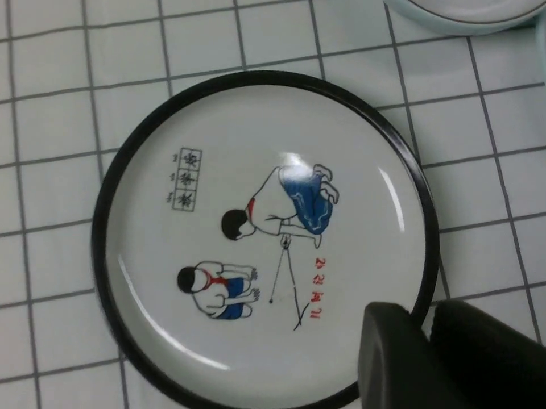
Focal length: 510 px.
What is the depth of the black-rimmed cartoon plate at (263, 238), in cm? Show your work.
Actual size ≈ 20.1 cm
Edge pixels: (91, 239), (438, 239)
Apparent size = 438 - 91 = 347 px
Depth = focal length · actual size / apparent size = 510 · 20.1 / 347 = 29.5 cm
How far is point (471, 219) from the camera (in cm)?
32.0
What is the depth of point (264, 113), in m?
0.317
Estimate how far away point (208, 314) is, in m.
0.300
